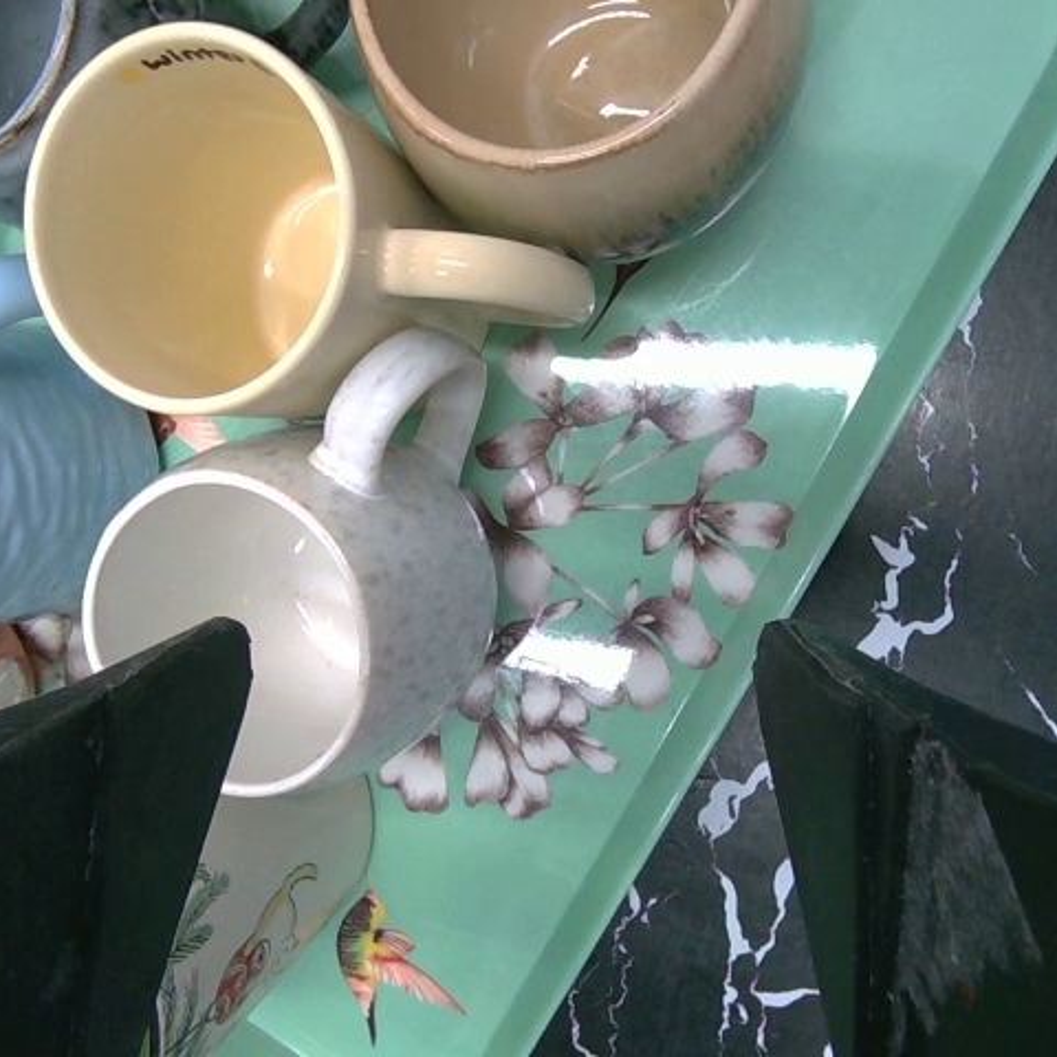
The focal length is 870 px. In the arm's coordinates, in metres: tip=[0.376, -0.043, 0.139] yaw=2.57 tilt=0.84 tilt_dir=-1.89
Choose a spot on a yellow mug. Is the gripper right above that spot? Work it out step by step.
Yellow mug: pixel (205, 221)
Going straight down, the gripper lands at: (617, 562)
Error right in the image ~ -0.105 m
Error up in the image ~ 0.095 m
Image right, in the arm's axes = (cos(yaw), sin(yaw)) = (cos(2.57), sin(2.57)) = (-0.841, 0.541)
Image up, in the arm's axes = (-sin(yaw), cos(yaw)) = (-0.541, -0.841)
Move = error right * image right + error up * image up = -0.105 * (-0.841, 0.541) + 0.095 * (-0.541, -0.841) = (0.037, -0.137) m
Target = tip + move = (0.376, -0.043) + (0.037, -0.137) = (0.413, -0.180) m
Length of the move = sqrt(0.037**2 + (-0.137)**2) = 0.142 m
Lined up (within 0.02 m)? 0.142 >= 0.02, so no
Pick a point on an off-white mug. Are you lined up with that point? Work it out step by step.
Off-white mug: pixel (293, 597)
Going straight down, the gripper lands at: (617, 562)
Error right in the image ~ -0.102 m
Error up in the image ~ -0.013 m
Image right, in the arm's axes = (cos(yaw), sin(yaw)) = (cos(2.57), sin(2.57)) = (-0.841, 0.541)
Image up, in the arm's axes = (-sin(yaw), cos(yaw)) = (-0.541, -0.841)
Move = error right * image right + error up * image up = -0.102 * (-0.841, 0.541) + (-0.013) * (-0.541, -0.841) = (0.093, -0.044) m
Target = tip + move = (0.376, -0.043) + (0.093, -0.044) = (0.469, -0.087) m
Length of the move = sqrt(0.093**2 + (-0.044)**2) = 0.103 m
Lined up (within 0.02 m)? 0.103 >= 0.02, so no
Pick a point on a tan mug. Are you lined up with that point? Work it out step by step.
Tan mug: pixel (580, 100)
Going straight down, the gripper lands at: (617, 562)
Error right in the image ~ -0.008 m
Error up in the image ~ 0.131 m
Image right, in the arm's axes = (cos(yaw), sin(yaw)) = (cos(2.57), sin(2.57)) = (-0.841, 0.541)
Image up, in the arm's axes = (-sin(yaw), cos(yaw)) = (-0.541, -0.841)
Move = error right * image right + error up * image up = -0.008 * (-0.841, 0.541) + 0.131 * (-0.541, -0.841) = (-0.064, -0.114) m
Target = tip + move = (0.376, -0.043) + (-0.064, -0.114) = (0.312, -0.157) m
Length of the move = sqrt((-0.064)**2 + (-0.114)**2) = 0.131 m
Lined up (within 0.02 m)? 0.131 >= 0.02, so no
